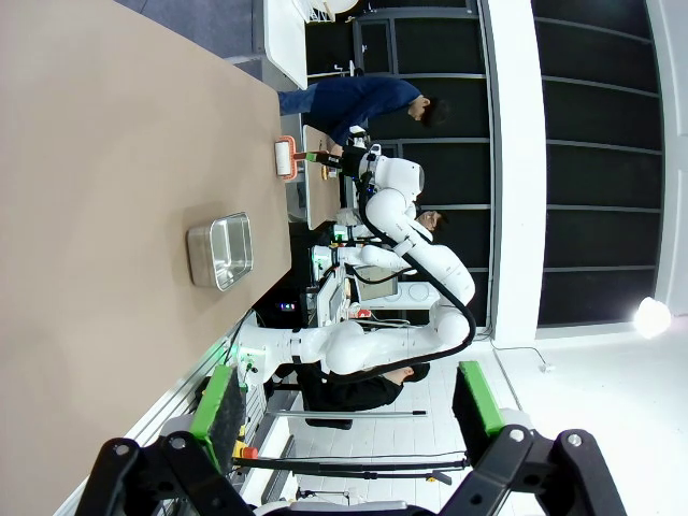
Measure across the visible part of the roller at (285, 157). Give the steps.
Actual size ≈ 13.8 cm
Edges: (284, 135), (286, 179)
Size in the image = sqrt((286 - 284)^2 + (179 - 135)^2) = 44 px
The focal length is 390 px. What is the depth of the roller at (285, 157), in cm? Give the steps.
Depth = focal length * actual size / size in the image = 390 * 13.8 / 44 = 122.3 cm
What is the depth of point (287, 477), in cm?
145.2
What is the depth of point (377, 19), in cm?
378.5
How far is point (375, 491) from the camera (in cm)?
226.6
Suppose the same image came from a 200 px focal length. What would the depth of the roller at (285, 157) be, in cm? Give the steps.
Depth = focal length * actual size / size in the image = 200 * 13.8 / 44 = 62.7 cm
